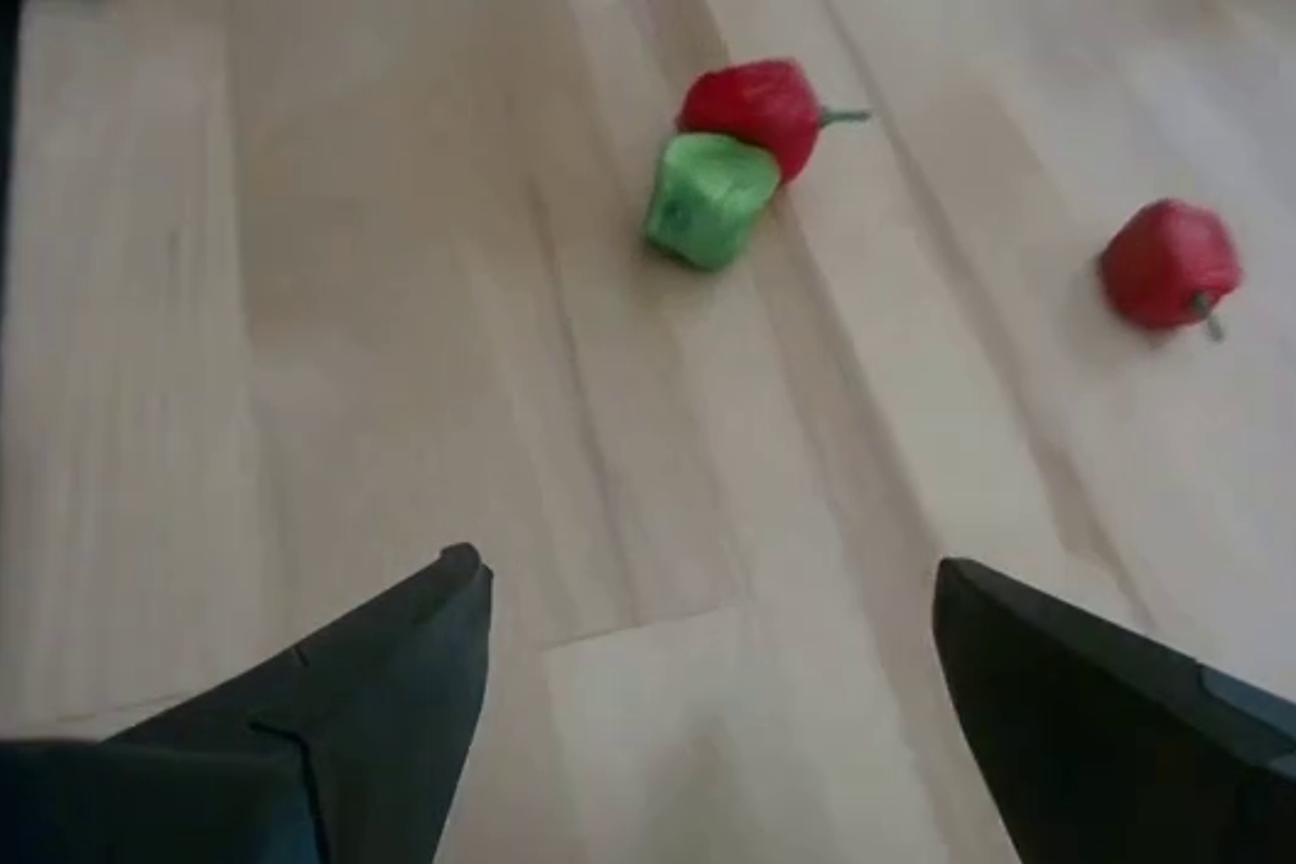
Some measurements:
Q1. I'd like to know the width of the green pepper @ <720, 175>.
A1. 2.6 cm

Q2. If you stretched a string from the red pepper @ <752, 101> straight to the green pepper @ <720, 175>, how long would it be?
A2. 2.9 cm

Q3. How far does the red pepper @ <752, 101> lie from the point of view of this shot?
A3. 20.2 cm

